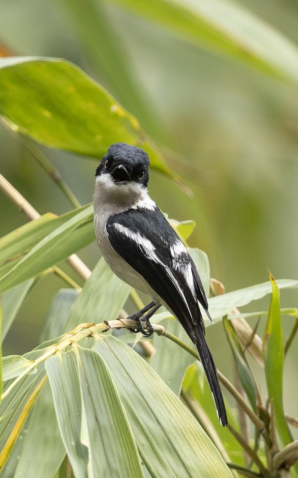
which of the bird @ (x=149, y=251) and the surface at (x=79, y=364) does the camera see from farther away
bird @ (x=149, y=251)
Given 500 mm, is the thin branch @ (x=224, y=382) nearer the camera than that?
Yes
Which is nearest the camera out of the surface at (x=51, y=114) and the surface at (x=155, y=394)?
surface at (x=155, y=394)
